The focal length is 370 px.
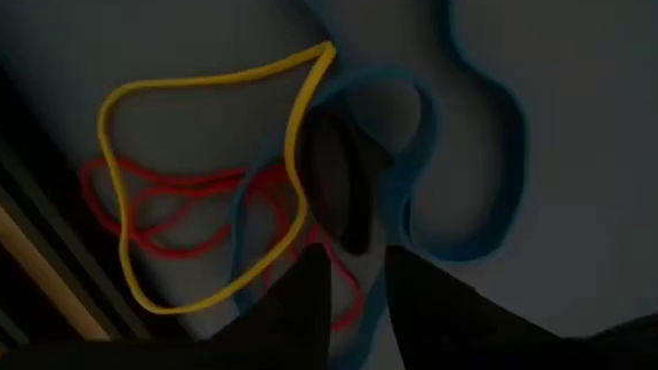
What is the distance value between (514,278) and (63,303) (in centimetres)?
21.7

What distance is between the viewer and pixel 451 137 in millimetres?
144

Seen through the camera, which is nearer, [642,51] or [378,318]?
[642,51]

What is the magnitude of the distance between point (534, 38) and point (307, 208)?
10.4 centimetres

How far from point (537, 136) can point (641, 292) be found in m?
0.108

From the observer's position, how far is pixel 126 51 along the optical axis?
0.434ft

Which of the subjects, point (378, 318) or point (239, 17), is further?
point (378, 318)

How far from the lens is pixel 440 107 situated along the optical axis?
0.139 metres

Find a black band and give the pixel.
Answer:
(339, 185)

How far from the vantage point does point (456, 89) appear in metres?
0.137

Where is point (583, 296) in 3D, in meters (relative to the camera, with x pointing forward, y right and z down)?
(0.183, 0.127, 0.056)

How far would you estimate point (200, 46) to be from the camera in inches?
5.16

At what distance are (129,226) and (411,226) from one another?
12.0cm

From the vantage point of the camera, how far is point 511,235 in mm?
168

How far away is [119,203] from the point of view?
15.0cm

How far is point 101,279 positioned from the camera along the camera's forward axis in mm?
161

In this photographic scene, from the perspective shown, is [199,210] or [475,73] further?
[199,210]

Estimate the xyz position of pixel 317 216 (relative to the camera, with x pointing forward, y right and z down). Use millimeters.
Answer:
(143, -5, 12)
